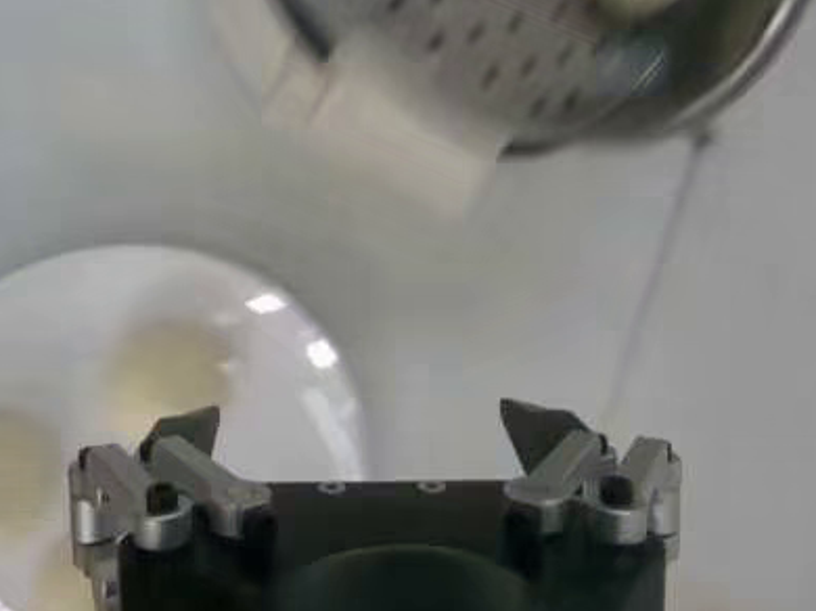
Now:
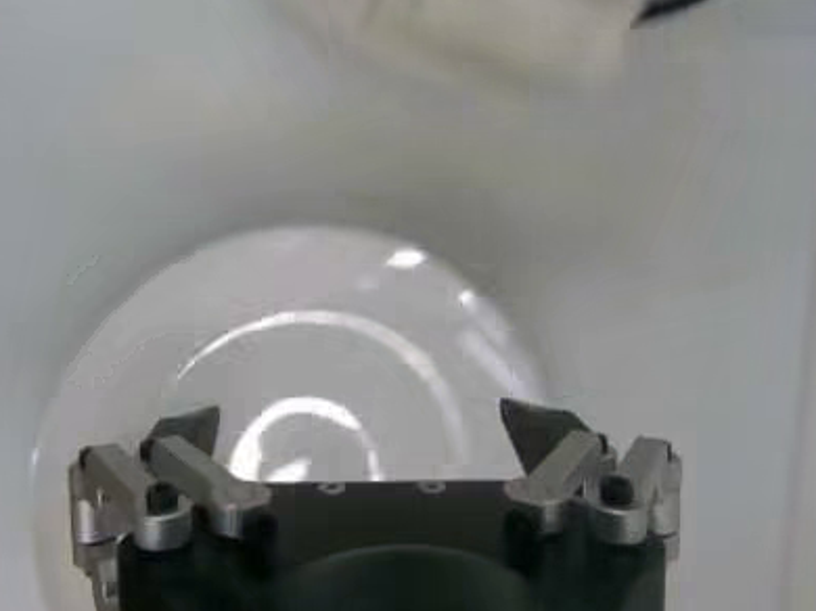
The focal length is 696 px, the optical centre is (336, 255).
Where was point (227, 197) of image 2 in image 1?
[113, 206]
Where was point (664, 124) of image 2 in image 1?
[525, 220]
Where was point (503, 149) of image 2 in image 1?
[380, 213]
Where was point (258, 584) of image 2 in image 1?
on the gripper
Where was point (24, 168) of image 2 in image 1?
out of view
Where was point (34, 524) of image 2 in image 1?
out of view
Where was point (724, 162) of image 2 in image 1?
[567, 263]
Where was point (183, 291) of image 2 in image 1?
[51, 288]
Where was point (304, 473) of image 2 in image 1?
hidden
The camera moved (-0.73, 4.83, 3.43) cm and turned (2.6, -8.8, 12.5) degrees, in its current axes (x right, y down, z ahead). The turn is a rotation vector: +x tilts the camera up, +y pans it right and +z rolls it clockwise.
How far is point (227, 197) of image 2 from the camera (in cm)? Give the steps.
Match in image 1: (113, 206)
Lens distortion: small
Without the rotation = (113, 206) rotated by (-2.6, 8.8, -12.5) degrees = (224, 275)
Parallax in y = 275 − 197 = 78 px
Pixels from centre = 275 − 255 = 20 px
Depth = (focal length × move down − pixels from centre × move ahead) ÷ parallax = (696 × 4.83 − 20 × 3.43) ÷ 78 = (3361.68 − 68.6) ÷ 78 = 3293.08 ÷ 78 = 42.2 cm
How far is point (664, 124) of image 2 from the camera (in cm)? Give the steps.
Match in image 1: (525, 220)
Lens distortion: small
Without the rotation = (525, 220) rotated by (-2.6, 8.8, -12.5) degrees = (635, 196)
Parallax in y = 196 − 124 = 72 px
Pixels from centre = 196 − 255 = -59 px
Depth = (focal length × move down − pixels from centre × move ahead) ÷ parallax = (696 × 4.83 − (-59) × 3.43) ÷ 72 = (3361.68 − (-202.37)) ÷ 72 = 3564.05 ÷ 72 = 49.5 cm
